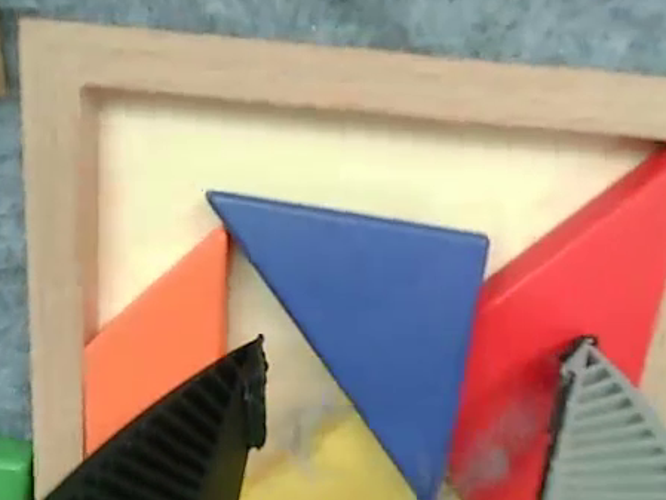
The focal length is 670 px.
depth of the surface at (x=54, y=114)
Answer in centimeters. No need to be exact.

~11cm

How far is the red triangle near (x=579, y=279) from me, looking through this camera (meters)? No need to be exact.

~0.12m

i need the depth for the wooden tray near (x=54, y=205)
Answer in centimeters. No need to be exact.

~11cm

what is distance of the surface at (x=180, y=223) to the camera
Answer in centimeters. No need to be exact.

~12cm

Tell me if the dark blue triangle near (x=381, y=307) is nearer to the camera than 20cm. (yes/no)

yes

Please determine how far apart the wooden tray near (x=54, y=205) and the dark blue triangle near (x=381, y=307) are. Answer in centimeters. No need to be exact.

~6cm

